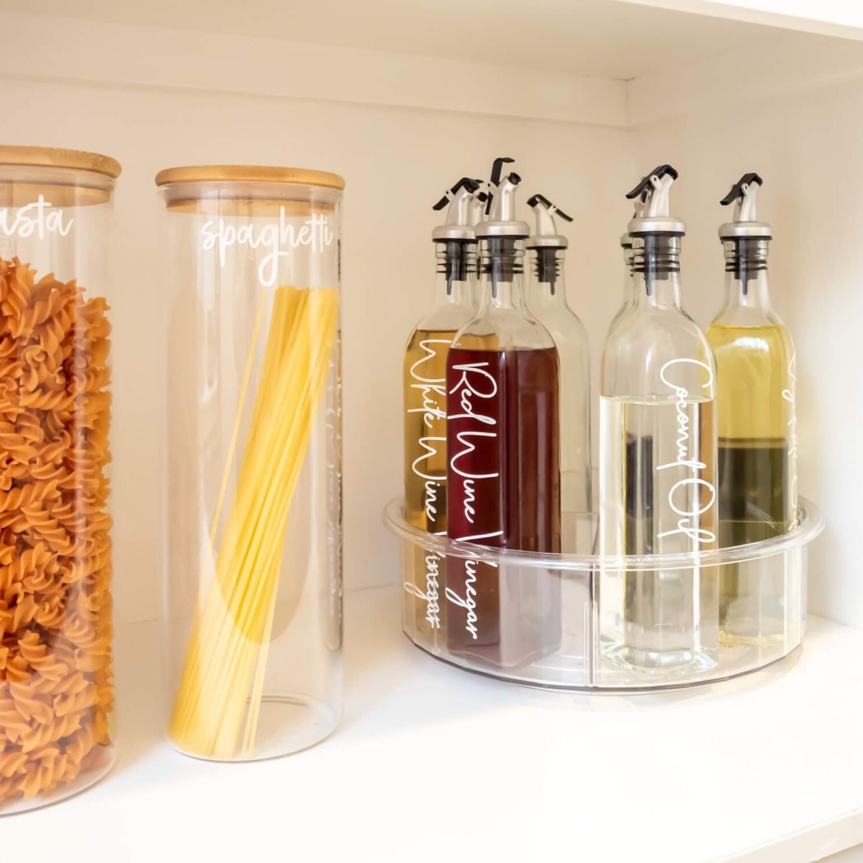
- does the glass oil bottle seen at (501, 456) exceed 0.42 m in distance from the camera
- Yep.
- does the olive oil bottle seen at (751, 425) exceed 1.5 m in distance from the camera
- Nope.
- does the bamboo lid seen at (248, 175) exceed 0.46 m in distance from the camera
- Yep.
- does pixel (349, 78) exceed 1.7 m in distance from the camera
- Nope.
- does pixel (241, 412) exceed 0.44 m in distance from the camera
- Yep.
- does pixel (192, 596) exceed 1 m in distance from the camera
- Nope.
